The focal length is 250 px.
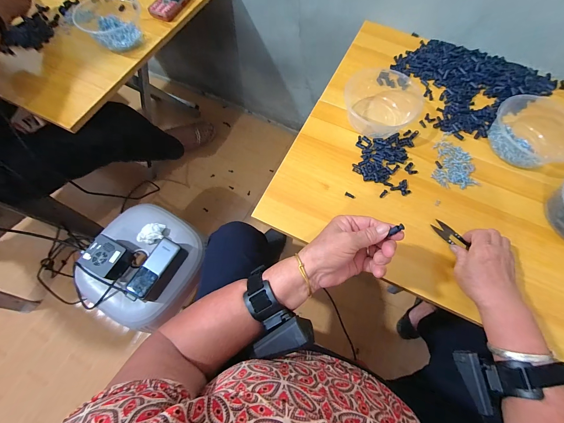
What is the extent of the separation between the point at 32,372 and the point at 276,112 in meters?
1.14

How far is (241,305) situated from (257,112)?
1.00 metres

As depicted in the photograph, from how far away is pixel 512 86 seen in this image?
517 mm

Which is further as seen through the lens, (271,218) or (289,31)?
(289,31)

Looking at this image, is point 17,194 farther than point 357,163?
Yes

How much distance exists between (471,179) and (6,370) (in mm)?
1211

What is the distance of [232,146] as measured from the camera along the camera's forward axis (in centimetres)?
103.2

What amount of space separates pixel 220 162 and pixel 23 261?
0.71 m

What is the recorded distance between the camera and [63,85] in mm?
548

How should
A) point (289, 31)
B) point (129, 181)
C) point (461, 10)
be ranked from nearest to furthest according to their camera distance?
point (461, 10)
point (289, 31)
point (129, 181)

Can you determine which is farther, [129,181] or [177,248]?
[129,181]

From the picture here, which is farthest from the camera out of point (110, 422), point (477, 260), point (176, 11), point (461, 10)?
point (176, 11)

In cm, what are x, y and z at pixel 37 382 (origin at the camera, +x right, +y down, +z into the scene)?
(-66.5, 46.5, 70.0)

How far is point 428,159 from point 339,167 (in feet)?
0.54

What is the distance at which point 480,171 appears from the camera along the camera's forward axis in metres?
0.45

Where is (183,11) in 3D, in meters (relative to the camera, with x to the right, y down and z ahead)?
(-0.241, -0.485, 0.624)

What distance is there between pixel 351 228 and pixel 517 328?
0.23 metres

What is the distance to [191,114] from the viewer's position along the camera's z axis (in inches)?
43.24

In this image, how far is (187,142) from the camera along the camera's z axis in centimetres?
100.5

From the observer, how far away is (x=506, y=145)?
44.3 cm

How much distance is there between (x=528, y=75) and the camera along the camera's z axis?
53.6 cm

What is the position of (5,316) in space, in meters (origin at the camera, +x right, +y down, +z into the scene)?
(-0.786, 0.299, 0.734)

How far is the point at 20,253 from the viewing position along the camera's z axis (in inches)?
31.55
